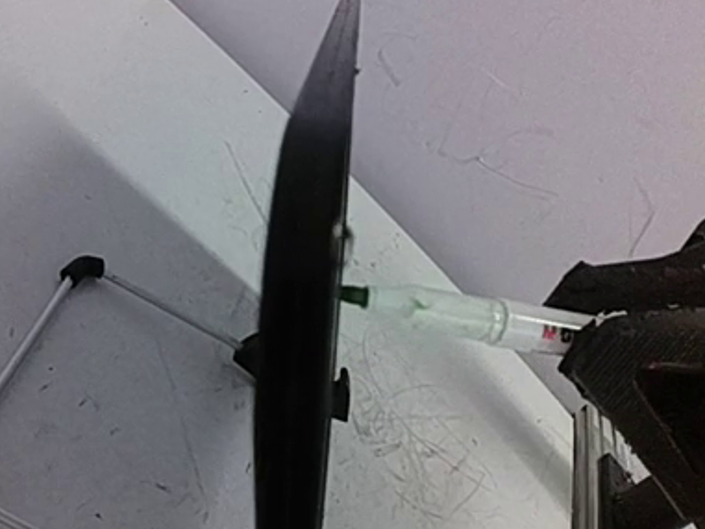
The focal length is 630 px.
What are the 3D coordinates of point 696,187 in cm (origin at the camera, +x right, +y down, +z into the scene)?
(37.2, -8.4, 61.0)

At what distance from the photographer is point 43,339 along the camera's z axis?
10.20 inches

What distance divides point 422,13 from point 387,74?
80 mm

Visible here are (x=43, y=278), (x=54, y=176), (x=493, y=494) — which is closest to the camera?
(x=43, y=278)

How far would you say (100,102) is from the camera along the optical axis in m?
0.434

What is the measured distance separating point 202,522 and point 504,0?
59.7 centimetres

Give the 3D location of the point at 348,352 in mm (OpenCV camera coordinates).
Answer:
(-2, 61, 439)

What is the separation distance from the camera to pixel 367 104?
69.7cm

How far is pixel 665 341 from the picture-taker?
12.8 centimetres

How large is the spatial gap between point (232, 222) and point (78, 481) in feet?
0.828

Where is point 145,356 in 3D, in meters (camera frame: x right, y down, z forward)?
(-0.103, 0.045, 0.299)

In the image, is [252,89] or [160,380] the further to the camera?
[252,89]

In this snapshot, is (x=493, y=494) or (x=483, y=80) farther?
(x=483, y=80)

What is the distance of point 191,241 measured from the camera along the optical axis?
39.7 cm

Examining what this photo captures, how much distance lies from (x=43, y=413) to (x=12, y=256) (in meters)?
0.089

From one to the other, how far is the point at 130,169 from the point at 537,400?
0.466 meters

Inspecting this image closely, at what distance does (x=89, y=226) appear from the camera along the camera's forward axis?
33.5cm

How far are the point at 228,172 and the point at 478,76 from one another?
1.034 feet

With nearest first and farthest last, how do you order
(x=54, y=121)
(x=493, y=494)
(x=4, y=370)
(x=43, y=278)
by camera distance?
(x=4, y=370), (x=43, y=278), (x=54, y=121), (x=493, y=494)

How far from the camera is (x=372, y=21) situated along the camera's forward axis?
26.67 inches

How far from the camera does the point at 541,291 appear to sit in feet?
2.245

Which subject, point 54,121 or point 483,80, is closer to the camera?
point 54,121

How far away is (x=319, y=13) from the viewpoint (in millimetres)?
691
